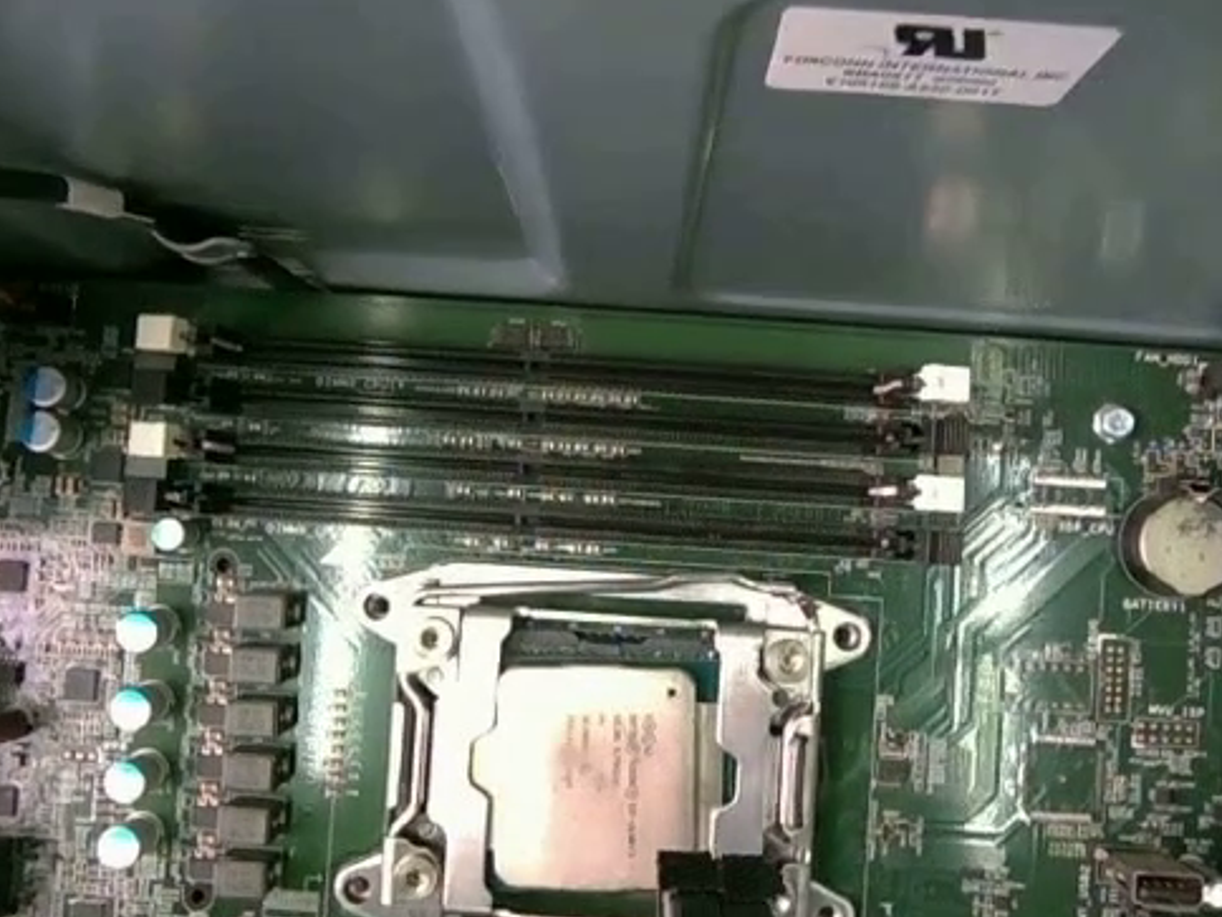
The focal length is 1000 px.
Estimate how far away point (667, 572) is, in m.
0.200
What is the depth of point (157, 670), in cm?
20.0
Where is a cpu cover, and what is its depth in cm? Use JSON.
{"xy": [420, 716], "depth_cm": 19.4}
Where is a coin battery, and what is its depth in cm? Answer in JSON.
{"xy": [1172, 539], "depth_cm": 19.7}
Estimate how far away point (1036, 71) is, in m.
0.095
